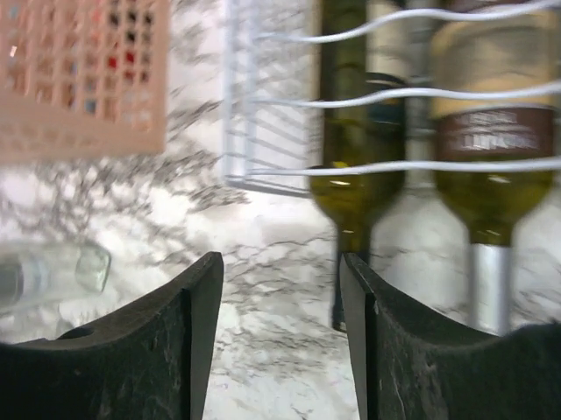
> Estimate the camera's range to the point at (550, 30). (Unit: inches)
8.1 in
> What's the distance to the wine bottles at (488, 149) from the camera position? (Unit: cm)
21.2 cm
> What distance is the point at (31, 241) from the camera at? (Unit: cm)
50.6 cm
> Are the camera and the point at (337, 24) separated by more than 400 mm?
Nope
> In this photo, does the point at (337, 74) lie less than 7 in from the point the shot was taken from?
Nope
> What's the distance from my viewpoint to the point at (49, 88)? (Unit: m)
0.306 m
